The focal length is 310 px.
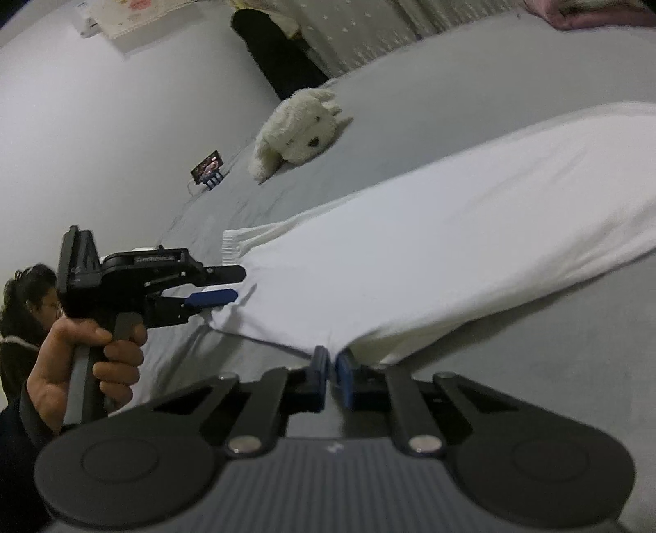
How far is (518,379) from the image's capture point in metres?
0.113

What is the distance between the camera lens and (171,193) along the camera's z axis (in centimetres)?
154.9

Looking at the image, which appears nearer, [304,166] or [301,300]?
[301,300]

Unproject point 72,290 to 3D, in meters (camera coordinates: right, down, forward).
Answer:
(-0.228, 0.008, 0.194)

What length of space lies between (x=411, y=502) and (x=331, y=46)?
2771 millimetres

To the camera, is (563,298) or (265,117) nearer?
(563,298)

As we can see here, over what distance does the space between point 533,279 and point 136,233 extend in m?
1.749

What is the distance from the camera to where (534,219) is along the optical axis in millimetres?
147

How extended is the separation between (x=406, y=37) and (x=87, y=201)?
2.381 metres

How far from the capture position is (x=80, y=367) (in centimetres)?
18.9

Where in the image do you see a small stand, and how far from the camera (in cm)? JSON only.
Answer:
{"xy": [209, 168], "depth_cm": 116.1}

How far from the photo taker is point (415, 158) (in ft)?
0.968

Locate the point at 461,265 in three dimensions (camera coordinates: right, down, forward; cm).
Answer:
(7.0, -0.9, 15.5)

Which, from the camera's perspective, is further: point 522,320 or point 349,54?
point 349,54

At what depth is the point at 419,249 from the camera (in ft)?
0.617

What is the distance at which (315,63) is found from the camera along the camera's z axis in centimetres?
220.1

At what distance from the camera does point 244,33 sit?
1.850 m

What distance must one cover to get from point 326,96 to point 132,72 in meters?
1.843
